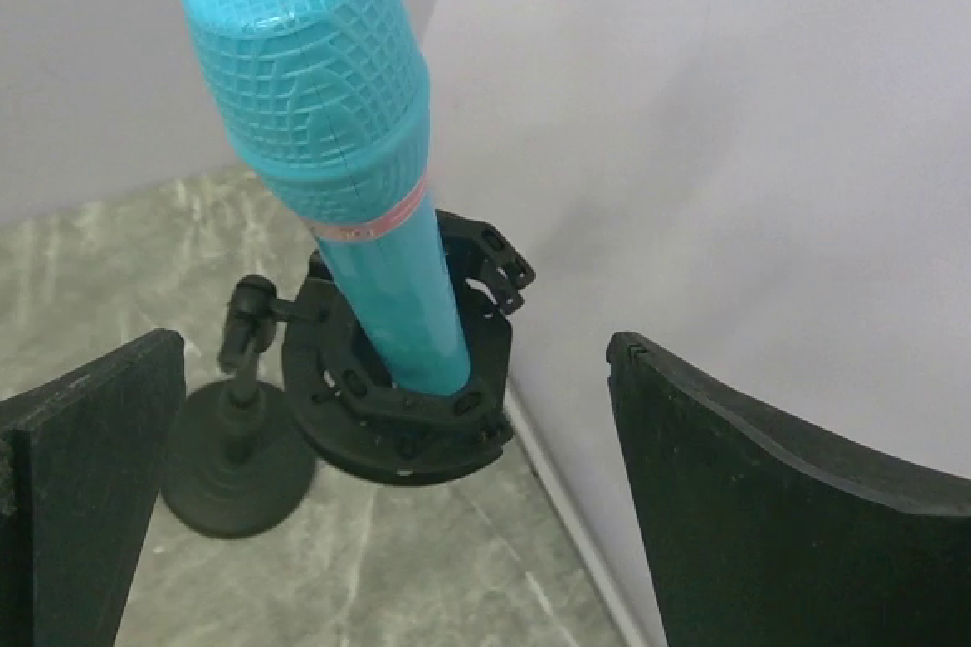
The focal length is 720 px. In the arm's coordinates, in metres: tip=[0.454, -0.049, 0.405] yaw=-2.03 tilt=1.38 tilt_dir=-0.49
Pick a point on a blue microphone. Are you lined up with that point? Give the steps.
Blue microphone: at (311, 60)
Where the gripper would land if lowered straight down: (342, 456)
Gap right in the picture ~ -0.022 m
Gap up in the picture ~ 0.031 m
Picture right, in the arm's axes = (cos(yaw), sin(yaw)) = (cos(-2.03), sin(-2.03)) = (-0.443, -0.896)
Picture up, in the arm's axes = (-sin(yaw), cos(yaw)) = (0.896, -0.443)
Move = gap right * picture right + gap up * picture up = -0.022 * (-0.443, -0.896) + 0.031 * (0.896, -0.443) = (0.038, 0.006) m
New position = tip + move = (0.454, -0.049) + (0.038, 0.006) = (0.492, -0.043) m
Distance to move = sqrt(0.038**2 + 0.006**2) = 0.038 m
Lined up (within 0.02 m)? 0.038 >= 0.02, so no
